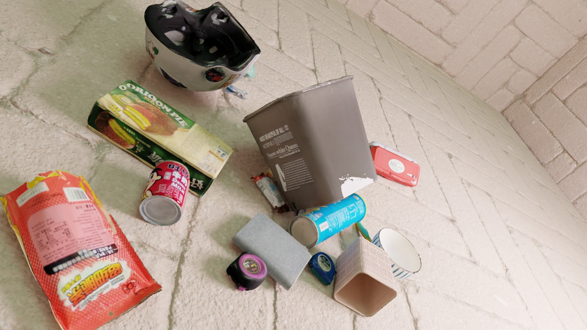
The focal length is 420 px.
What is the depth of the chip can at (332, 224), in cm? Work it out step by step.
Opposite edges: (293, 237), (363, 199)
True span parallel to the image plane ≈ 16.7 cm
Span in the image = √((363 - 293)² + (237 - 199)²) = 80 px
Distance = focal length · true span / span in the image = 420 · 16.7 / 80 = 87.7 cm
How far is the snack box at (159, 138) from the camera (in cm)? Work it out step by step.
Opposite edges: (98, 99), (218, 175)
True span parallel to the image plane ≈ 26.1 cm
Span in the image = √((218 - 98)² + (175 - 99)²) = 142 px
Distance = focal length · true span / span in the image = 420 · 26.1 / 142 = 77.2 cm
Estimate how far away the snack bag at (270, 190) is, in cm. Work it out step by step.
Opposite edges: (258, 175), (287, 212)
True span parallel to the image plane ≈ 9.6 cm
Span in the image = √((287 - 258)² + (212 - 175)²) = 47 px
Distance = focal length · true span / span in the image = 420 · 9.6 / 47 = 85.8 cm
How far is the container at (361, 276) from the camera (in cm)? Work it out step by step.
Opposite edges: (362, 237), (362, 316)
True span parallel to the image plane ≈ 15.1 cm
Span in the image = 316 - 237 = 79 px
Distance = focal length · true span / span in the image = 420 · 15.1 / 79 = 80.3 cm
